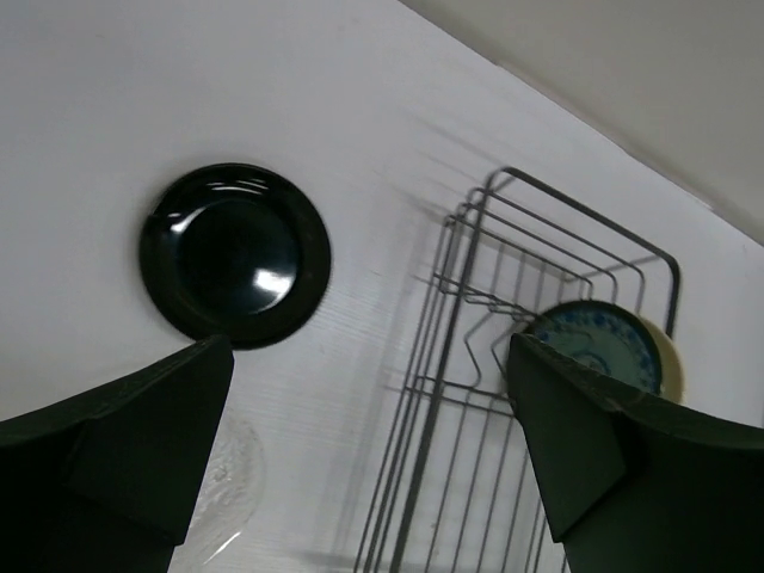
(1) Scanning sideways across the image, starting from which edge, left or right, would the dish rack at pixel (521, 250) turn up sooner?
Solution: Right
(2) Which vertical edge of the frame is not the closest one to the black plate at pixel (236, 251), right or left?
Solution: Right
